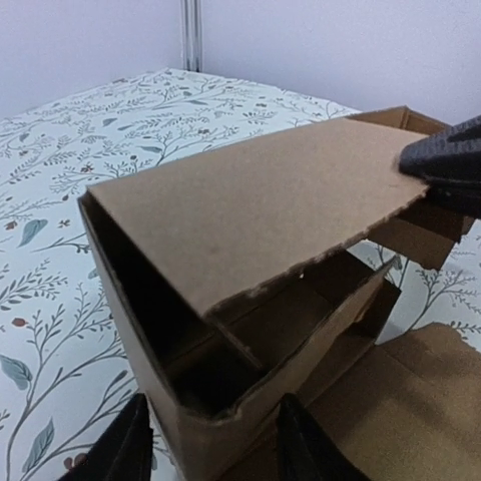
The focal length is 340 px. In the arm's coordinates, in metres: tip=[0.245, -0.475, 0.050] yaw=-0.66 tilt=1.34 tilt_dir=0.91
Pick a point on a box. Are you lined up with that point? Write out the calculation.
Box: pixel (234, 288)
Going straight down, the gripper lands at: (214, 412)
Offset right in the image ≈ 0.003 m
Offset up in the image ≈ -0.005 m (as if seen from straight overhead; perspective puts the point's pixel above the landing spot)
Image right, in the arm's axes = (cos(yaw), sin(yaw)) = (cos(-0.66), sin(-0.66)) = (0.790, -0.613)
Image up, in the arm's axes = (-sin(yaw), cos(yaw)) = (0.613, 0.790)
Move = offset right × image right + offset up × image up = 0.003 × (0.790, -0.613) + (-0.005) × (0.613, 0.790) = (-0.001, -0.006) m
Target = tip + move = (0.245, -0.475) + (-0.001, -0.006) = (0.244, -0.481) m
Length of the move = √((-0.001)² + (-0.006)²) = 0.006 m
Lined up (within 0.02 m)? 0.006 < 0.02, so yes
